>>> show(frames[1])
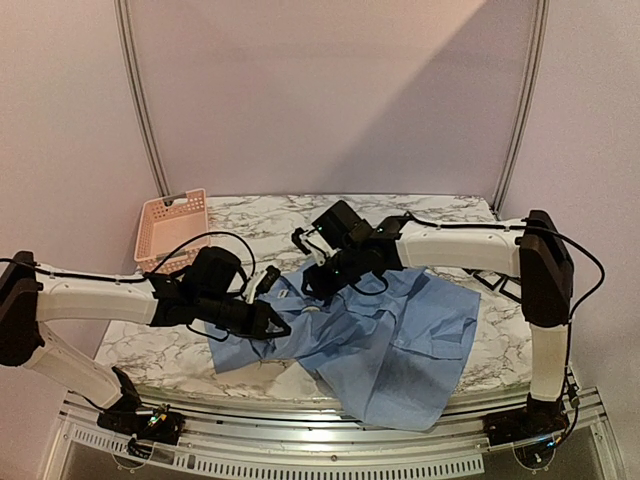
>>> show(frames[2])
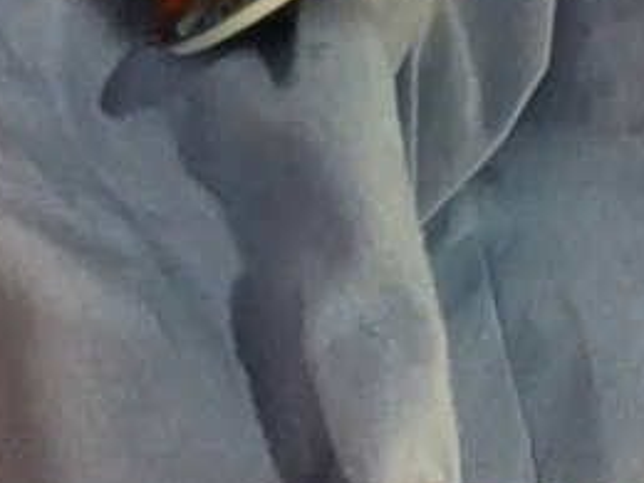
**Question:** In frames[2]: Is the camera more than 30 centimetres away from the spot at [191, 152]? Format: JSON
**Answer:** {"answer": false}

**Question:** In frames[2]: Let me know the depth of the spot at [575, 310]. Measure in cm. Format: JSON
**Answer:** {"answer_cm": 17.9}

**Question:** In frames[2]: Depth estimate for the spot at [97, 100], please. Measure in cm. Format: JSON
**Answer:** {"answer_cm": 12.6}

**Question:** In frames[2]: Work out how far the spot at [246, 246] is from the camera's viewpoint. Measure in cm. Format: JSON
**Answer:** {"answer_cm": 11.6}

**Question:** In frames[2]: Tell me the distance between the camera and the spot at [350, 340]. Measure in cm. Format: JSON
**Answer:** {"answer_cm": 10.0}

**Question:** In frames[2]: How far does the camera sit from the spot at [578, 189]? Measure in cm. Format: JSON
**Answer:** {"answer_cm": 18.9}

